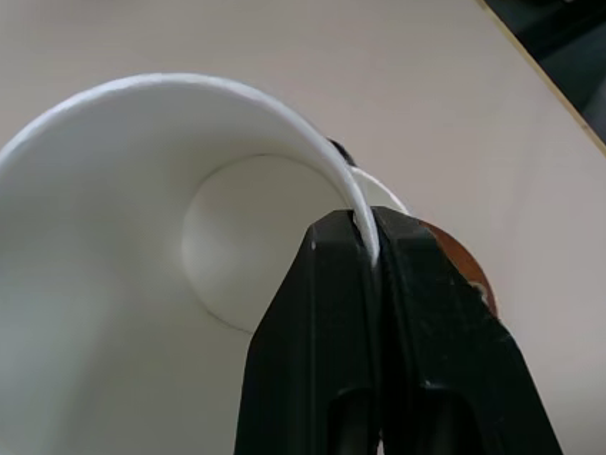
Estimate the distance that separates point column 102, row 319 and point column 262, row 175. In cm, please. -> 5.4
Less than 20 cm between the lens and point column 102, row 319? -> Yes
How long would a straight line from point column 562, row 196 to point column 52, row 321 be in cm? -> 23.4
Find the distance between point column 262, row 175 and the camera. In cm, please. -> 14.8
Camera distance of point column 348, row 253 in cm? -> 7.5
What distance is point column 350, row 255 from the camera at in cm? -> 7.5
